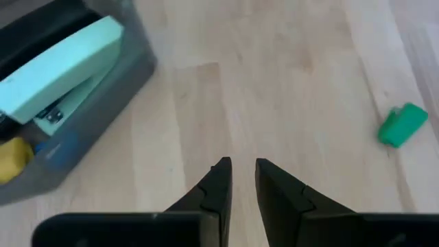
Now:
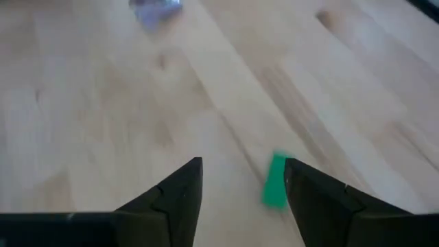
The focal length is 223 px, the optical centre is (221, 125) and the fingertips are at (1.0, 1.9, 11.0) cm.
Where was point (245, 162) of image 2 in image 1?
[371, 105]
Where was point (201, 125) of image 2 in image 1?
[340, 62]
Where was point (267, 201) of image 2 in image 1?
[381, 140]
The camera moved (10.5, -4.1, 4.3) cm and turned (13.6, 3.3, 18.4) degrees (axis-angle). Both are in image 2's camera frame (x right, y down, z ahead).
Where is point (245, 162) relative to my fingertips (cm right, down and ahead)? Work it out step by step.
Match in image 1: (371, 105)
Lens distortion: small
With the camera's turn undone = (371, 105) rotated by (-13.6, -3.3, -18.4) degrees = (346, 115)
Disparity in x = 346 − 245 = 101 px
Pixels from centre = 346 − 221 = 125 px
Depth = (focal length × move right − pixels from centre × move ahead) ÷ disparity = (223 × 10.5 − 125 × 4.3) ÷ 101 = (2341.5 − 537.5) ÷ 101 = 1804 ÷ 101 = 17.9 cm
Right of the camera = (x − centre x) × depth ÷ focal length = (245 − 221) × 17.9 ÷ 223 = 1.9 cm
Down from the camera = (y − centre y) × depth ÷ focal length = (162 − 125) × 17.9 ÷ 223 = 3.0 cm
Offset = (right, down, depth) − fingertips = (1.9, 3.0, 17.9) − (1.0, 1.9, 11.0) = (0.9, 1.1, 6.9) cm
If I closed now, would that point be between the fingertips? no
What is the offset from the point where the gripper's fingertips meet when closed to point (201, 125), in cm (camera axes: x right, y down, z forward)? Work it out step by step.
Match in image 1: (340, 62)
Lens distortion: small
With the camera's turn undone = (340, 62) rotated by (-13.6, -3.3, -18.4) degrees = (303, 87)
Disparity in x = 303 − 201 = 102 px
Pixels from centre = 303 − 221 = 82 px
Depth = (focal length × move right − pixels from centre × move ahead) ÷ disparity = (223 × 10.5 − 82 × 4.3) ÷ 102 = (2341.5 − 352.6) ÷ 102 = 1988.9 ÷ 102 = 19.5 cm
Right of the camera = (x − centre x) × depth ÷ focal length = (201 − 221) × 19.5 ÷ 223 = -1.7 cm
Down from the camera = (y − centre y) × depth ÷ focal length = (125 − 125) × 19.5 ÷ 223 = 0.0 cm
Offset = (right, down, depth) − fingertips = (-1.7, 0.0, 19.5) − (1.0, 1.9, 11.0) = (-2.7, -1.9, 8.5) cm
If I closed now, would that point be between the fingertips? no
